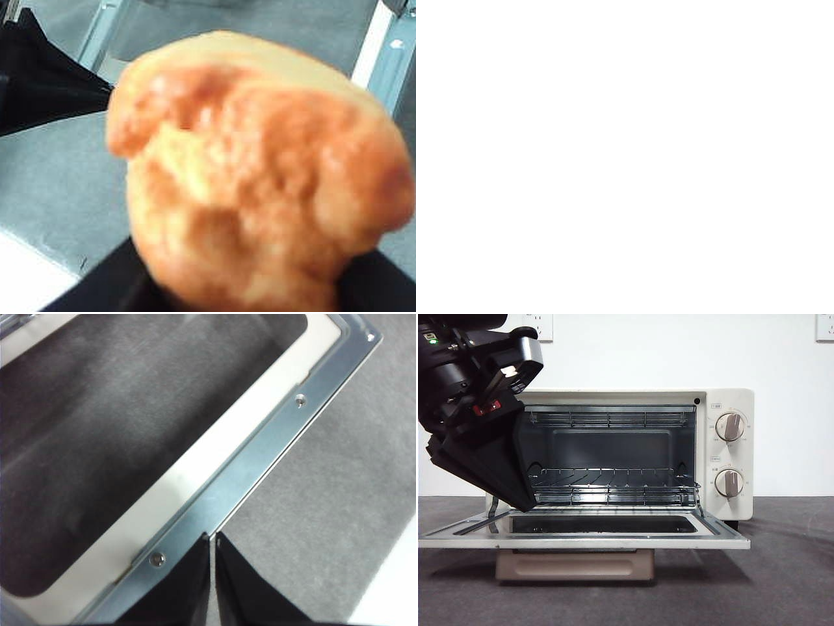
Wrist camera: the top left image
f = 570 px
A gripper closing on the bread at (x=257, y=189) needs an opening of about 4.3cm.
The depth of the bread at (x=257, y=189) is 7.9cm.
